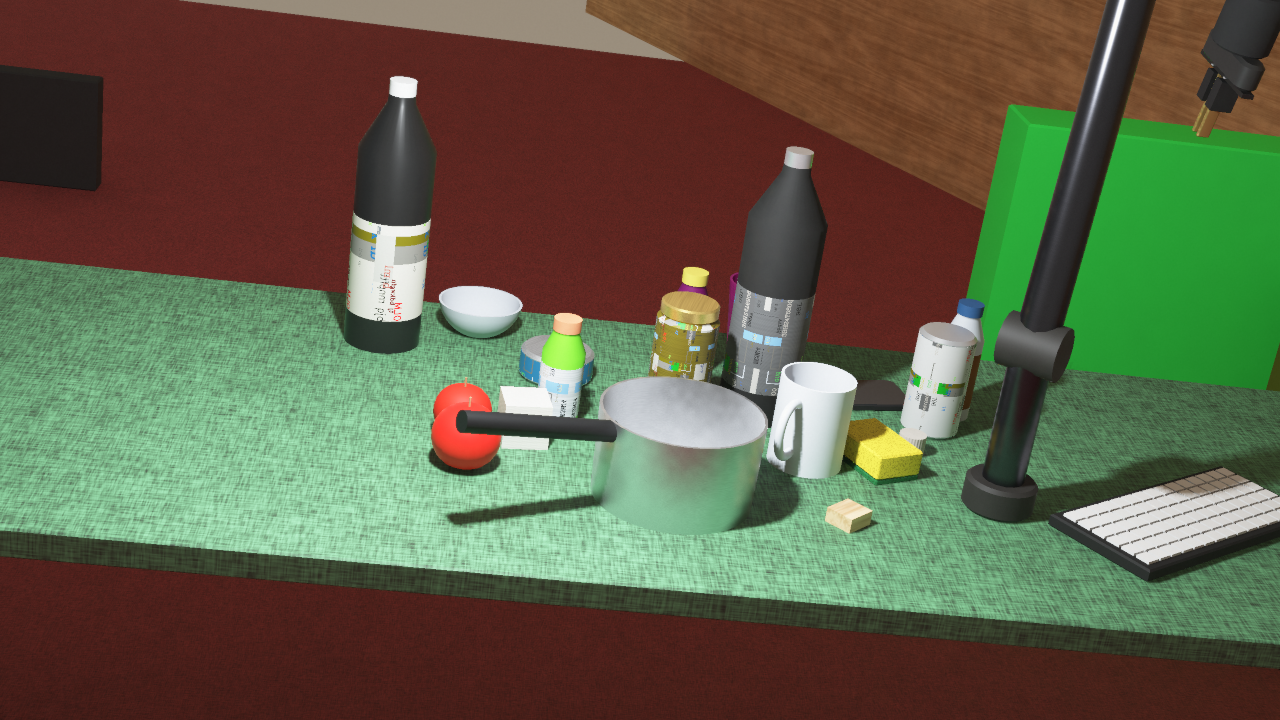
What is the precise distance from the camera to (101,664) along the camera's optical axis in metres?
2.501

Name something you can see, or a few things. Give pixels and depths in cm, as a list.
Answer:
- keyboard (1175, 522): 187.5 cm
- sponge (880, 453): 189.3 cm

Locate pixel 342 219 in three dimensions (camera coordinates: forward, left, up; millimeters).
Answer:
(4379, 733, 346)

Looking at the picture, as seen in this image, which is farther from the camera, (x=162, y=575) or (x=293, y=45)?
(x=293, y=45)

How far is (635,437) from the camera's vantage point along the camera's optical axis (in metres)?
1.709

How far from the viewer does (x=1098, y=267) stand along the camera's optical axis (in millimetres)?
2976

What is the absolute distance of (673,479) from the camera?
1.710 metres

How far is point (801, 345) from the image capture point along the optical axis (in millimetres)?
1978

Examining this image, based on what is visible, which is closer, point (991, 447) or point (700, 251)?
point (991, 447)

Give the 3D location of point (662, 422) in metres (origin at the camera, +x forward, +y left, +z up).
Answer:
(1.866, -0.024, -0.066)

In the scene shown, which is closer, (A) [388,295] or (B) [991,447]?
(B) [991,447]

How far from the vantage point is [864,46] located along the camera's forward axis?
561.8 centimetres

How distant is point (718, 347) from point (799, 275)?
0.294 metres

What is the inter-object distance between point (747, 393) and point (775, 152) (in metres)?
3.598

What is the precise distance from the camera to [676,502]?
1.720 m

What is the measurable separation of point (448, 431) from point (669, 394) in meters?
0.241

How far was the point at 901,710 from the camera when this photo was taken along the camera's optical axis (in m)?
2.672

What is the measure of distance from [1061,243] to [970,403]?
370mm
